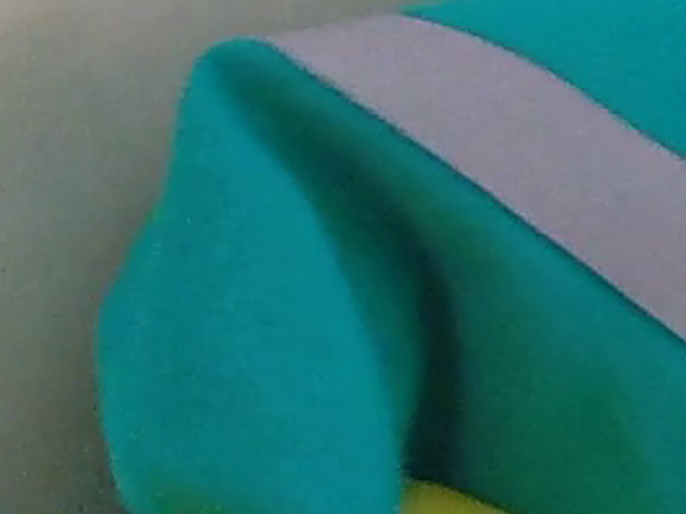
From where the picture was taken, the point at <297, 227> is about 7.9 centimeters away.
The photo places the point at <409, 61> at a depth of 8.3 centimeters.
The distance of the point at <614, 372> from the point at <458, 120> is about 2.3 centimeters.
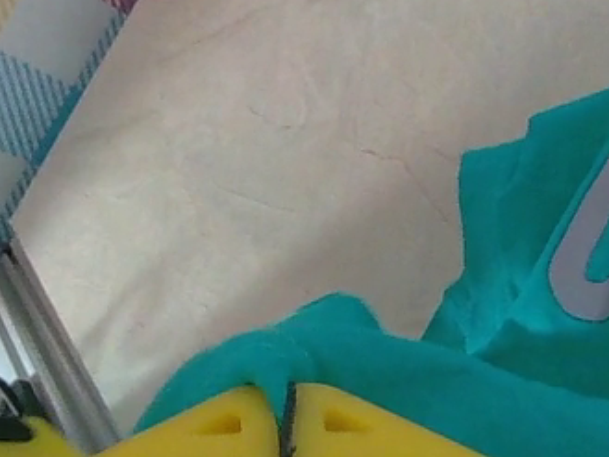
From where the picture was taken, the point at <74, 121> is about 63.5 centimeters away.
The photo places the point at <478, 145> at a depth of 34.6 centimeters.
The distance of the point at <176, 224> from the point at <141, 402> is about 11.4 centimeters.
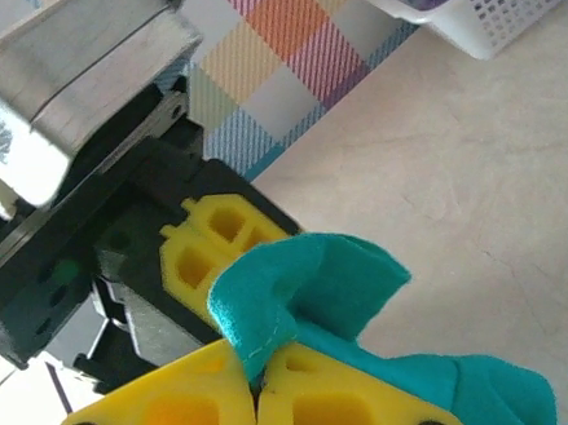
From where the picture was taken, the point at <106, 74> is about 9.7 centimeters away.
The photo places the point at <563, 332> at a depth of 35.3 centimeters.
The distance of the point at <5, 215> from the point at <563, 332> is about 34.6 centimeters.
